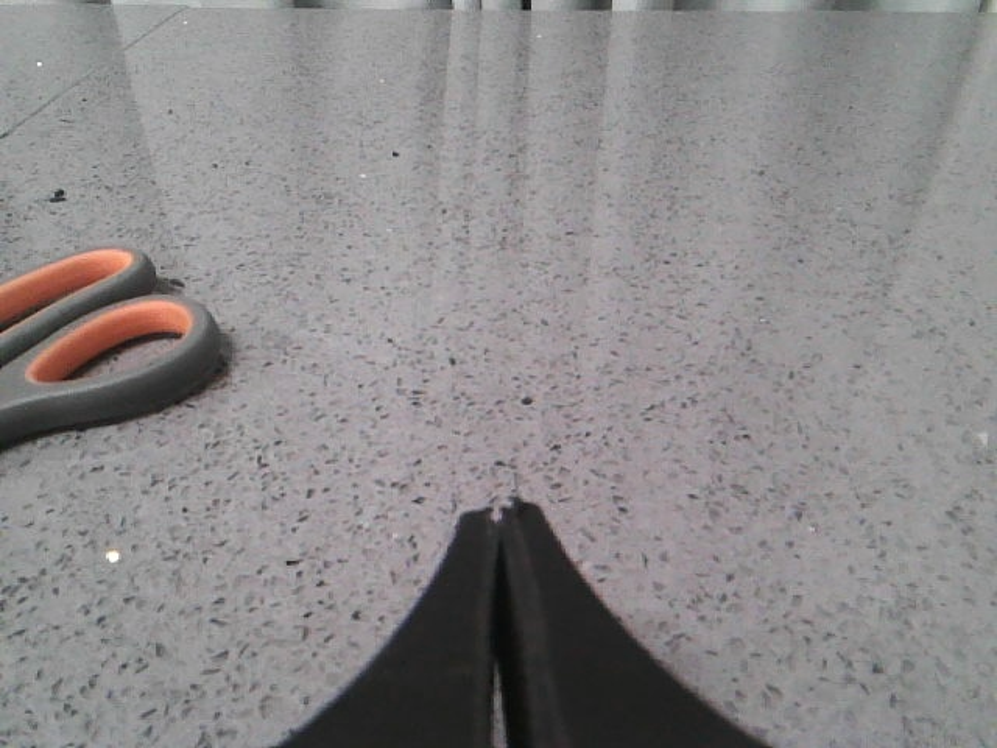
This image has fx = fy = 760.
* **end effector tip to the scissors at (81, 304) distance:** 16.9 cm
